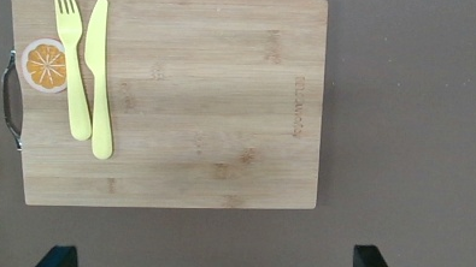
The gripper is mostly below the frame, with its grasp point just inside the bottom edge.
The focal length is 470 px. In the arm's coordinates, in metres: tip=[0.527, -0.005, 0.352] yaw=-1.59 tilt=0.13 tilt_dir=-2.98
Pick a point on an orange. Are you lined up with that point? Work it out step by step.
Orange: pixel (42, 55)
Spot straight below the gripper: (228, 69)
Gap right in the picture ≈ -0.193 m
Gap up in the picture ≈ 0.019 m
Picture right, in the arm's axes = (cos(yaw), sin(yaw)) = (cos(-1.59), sin(-1.59)) = (-0.019, -1.000)
Picture up, in the arm's axes = (-sin(yaw), cos(yaw)) = (1.000, -0.019)
Move = gap right × picture right + gap up × picture up = -0.193 × (-0.019, -1.000) + 0.019 × (1.000, -0.019) = (0.023, 0.193) m
New position = tip + move = (0.527, -0.005) + (0.023, 0.193) = (0.550, 0.188) m
Length of the move = √(0.023² + 0.193²) = 0.194 m
Lined up (within 0.02 m)? 0.194 ≥ 0.02, so no
